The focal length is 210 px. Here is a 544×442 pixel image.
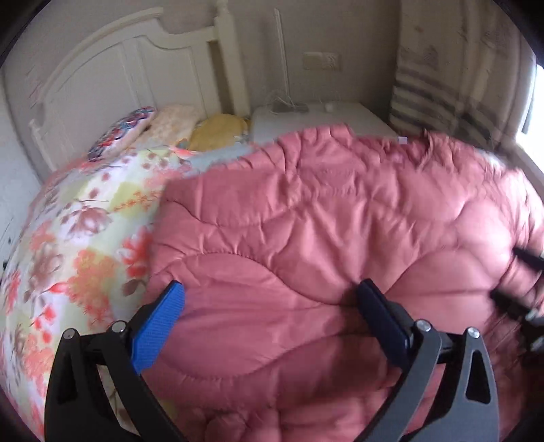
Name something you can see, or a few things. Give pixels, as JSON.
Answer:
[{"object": "floral bedspread", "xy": [68, 238]}, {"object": "pink coat", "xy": [340, 238]}]

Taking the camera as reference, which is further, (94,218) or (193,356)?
(94,218)

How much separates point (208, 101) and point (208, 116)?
6.9 cm

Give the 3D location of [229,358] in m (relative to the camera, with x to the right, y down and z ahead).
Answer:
(-0.021, 0.070, 0.092)

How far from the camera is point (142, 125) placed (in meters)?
0.587

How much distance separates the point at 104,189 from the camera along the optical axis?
0.694 ft

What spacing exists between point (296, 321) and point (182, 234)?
9.5cm

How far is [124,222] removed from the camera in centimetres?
20.0

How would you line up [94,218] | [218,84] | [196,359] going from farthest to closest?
[218,84] > [94,218] > [196,359]

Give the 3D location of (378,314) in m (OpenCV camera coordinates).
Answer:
(0.051, 0.043, 0.083)

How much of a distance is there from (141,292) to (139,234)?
0.231 ft

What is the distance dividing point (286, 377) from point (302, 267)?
2.55 inches

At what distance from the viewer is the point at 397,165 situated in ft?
0.651

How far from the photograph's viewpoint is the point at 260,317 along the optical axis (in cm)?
10.8

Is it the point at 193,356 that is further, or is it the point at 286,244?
the point at 286,244

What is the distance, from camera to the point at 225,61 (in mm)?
629

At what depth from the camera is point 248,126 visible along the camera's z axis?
0.724m

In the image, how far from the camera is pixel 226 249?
13.3cm
